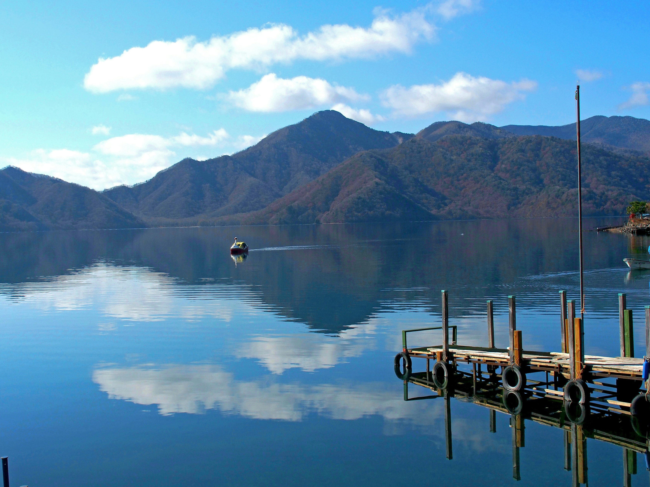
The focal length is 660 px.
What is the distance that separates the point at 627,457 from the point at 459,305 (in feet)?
85.1

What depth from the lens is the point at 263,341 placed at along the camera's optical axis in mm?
33560

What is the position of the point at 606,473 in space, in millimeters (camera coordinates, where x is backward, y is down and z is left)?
(-17144, 5886, -7190)

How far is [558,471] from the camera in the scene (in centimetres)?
1732

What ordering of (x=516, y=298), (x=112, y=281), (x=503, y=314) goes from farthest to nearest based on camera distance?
(x=112, y=281) → (x=516, y=298) → (x=503, y=314)

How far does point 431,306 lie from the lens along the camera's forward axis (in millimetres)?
42957

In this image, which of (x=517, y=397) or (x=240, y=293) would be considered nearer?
(x=517, y=397)

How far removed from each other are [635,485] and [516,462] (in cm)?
286

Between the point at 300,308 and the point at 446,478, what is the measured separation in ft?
92.9

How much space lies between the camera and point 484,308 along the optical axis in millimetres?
41718

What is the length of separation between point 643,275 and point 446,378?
40.5 metres

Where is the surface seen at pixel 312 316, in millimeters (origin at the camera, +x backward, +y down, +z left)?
(-41117, 4554, 786)

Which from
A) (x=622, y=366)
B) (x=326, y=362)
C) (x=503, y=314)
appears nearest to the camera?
(x=622, y=366)

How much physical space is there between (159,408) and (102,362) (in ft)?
26.4

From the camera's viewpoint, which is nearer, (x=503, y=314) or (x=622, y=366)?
(x=622, y=366)

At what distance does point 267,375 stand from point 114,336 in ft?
42.0

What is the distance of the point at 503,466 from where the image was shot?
17.7 meters

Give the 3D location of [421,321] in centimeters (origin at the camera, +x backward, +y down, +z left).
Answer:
(-3720, 437, -537)

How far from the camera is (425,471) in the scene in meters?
17.5

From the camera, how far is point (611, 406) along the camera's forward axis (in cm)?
2124

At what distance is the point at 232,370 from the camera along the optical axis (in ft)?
89.7

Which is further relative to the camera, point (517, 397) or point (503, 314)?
point (503, 314)

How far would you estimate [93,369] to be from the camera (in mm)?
28254
